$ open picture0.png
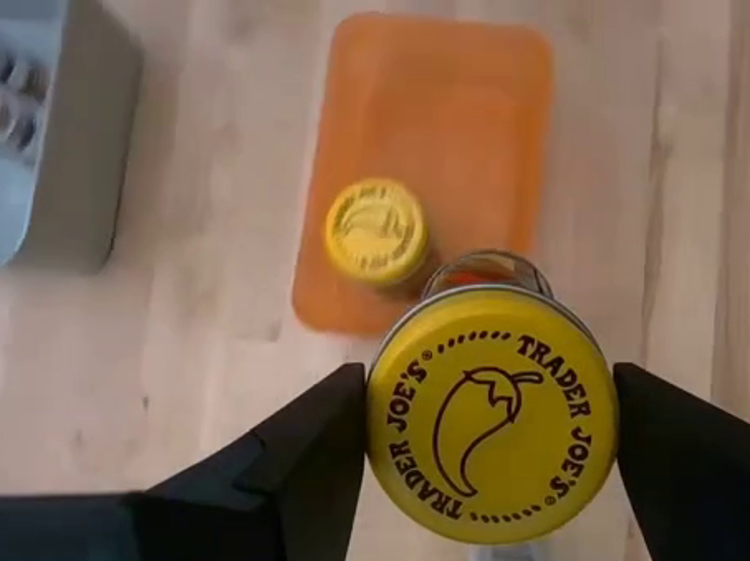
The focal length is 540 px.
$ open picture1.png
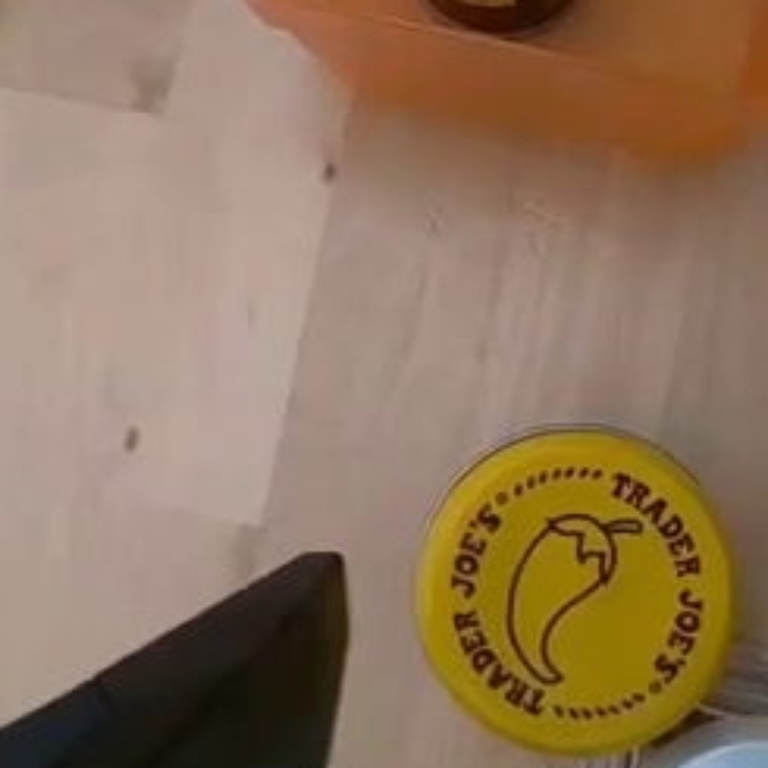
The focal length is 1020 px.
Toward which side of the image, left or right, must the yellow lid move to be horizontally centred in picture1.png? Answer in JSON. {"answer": "left"}
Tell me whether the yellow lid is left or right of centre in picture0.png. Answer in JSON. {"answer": "right"}
